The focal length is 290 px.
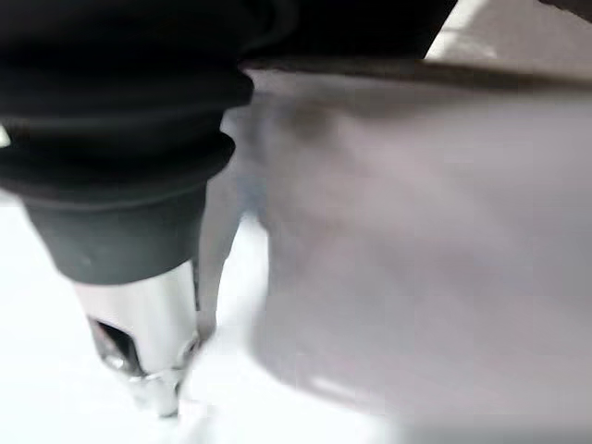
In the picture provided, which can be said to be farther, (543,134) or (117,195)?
(543,134)

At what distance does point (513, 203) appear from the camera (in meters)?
0.126

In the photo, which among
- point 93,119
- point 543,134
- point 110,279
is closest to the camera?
point 93,119

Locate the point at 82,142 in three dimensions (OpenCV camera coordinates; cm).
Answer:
(-4.3, -2.0, 6.3)

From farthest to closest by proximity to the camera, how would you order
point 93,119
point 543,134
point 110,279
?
point 543,134
point 110,279
point 93,119

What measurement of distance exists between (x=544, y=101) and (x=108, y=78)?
0.496 ft

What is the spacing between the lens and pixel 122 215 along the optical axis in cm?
7.3

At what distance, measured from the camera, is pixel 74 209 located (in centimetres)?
6.9

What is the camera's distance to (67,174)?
0.065 meters

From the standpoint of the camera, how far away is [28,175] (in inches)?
2.49

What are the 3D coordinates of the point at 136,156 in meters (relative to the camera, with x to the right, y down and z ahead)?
(-0.034, -0.019, 0.069)

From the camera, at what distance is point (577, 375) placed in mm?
132

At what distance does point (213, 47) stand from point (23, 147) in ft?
0.156

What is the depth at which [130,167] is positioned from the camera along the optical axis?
0.069 meters

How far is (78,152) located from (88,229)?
0.020 m

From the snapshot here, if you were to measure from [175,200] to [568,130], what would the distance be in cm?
15.2

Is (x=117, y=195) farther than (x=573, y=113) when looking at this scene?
No

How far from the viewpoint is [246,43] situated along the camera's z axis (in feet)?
0.248

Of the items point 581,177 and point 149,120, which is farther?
point 581,177

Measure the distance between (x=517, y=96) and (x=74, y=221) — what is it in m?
0.161

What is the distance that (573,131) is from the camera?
0.380 feet

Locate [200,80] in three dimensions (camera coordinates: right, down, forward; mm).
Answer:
(-19, -36, 67)
